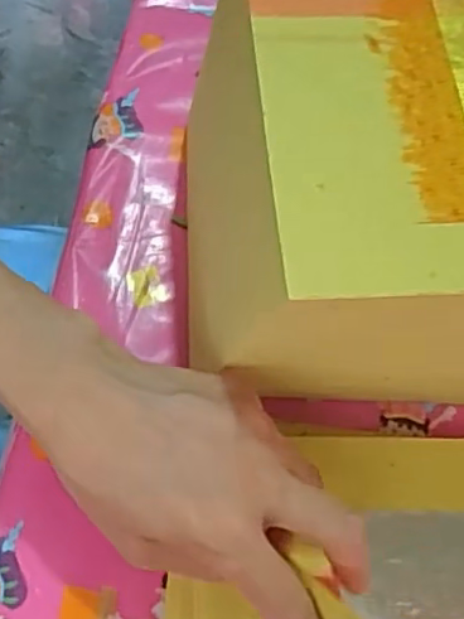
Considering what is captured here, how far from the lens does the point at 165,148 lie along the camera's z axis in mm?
428

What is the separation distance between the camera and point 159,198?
0.411 metres

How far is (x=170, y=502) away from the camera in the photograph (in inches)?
11.19

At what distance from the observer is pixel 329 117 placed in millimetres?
266

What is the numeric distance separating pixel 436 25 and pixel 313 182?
0.084 meters

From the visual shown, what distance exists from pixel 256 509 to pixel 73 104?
1.088 meters

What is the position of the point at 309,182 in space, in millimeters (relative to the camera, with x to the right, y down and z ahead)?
(25, -44, 256)

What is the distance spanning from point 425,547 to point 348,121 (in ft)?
0.681

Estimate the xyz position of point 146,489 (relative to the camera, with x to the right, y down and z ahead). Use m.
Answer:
(-0.033, 0.066, 0.285)

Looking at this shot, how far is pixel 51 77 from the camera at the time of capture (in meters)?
1.270

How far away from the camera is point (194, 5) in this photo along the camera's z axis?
460 mm

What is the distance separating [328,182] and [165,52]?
230 mm

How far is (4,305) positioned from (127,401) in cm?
6.2

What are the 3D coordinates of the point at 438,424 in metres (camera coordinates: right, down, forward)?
(0.100, 0.055, 0.407)

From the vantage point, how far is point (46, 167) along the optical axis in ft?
3.957

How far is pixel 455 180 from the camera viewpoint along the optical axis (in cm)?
26.4

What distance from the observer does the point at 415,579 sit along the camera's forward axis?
14.41 inches

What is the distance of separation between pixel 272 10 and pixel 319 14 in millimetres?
18
